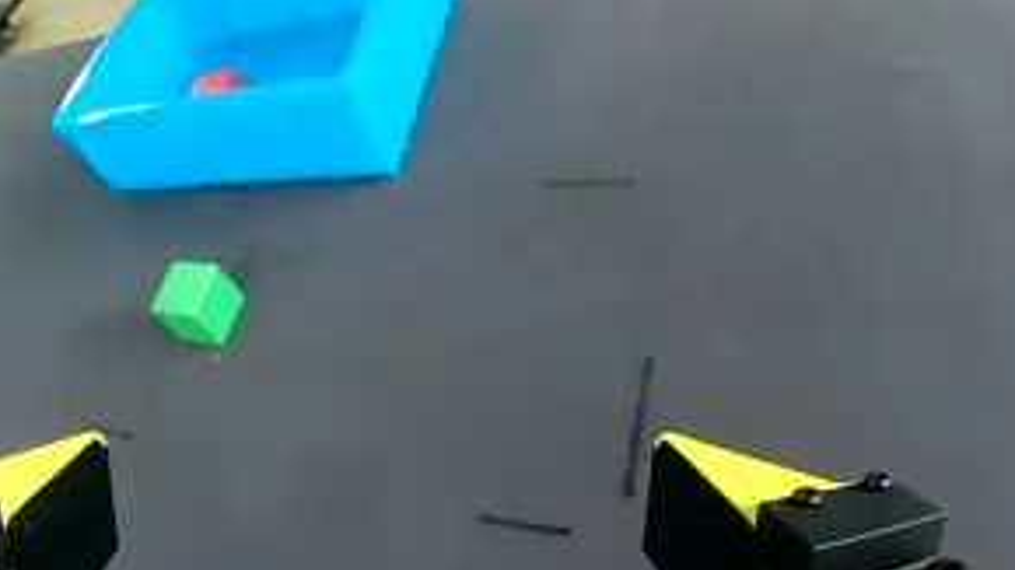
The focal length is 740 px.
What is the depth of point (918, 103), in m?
0.29
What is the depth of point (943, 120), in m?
0.28
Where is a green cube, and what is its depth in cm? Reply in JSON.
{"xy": [197, 302], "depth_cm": 35.1}
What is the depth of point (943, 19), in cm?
31.8
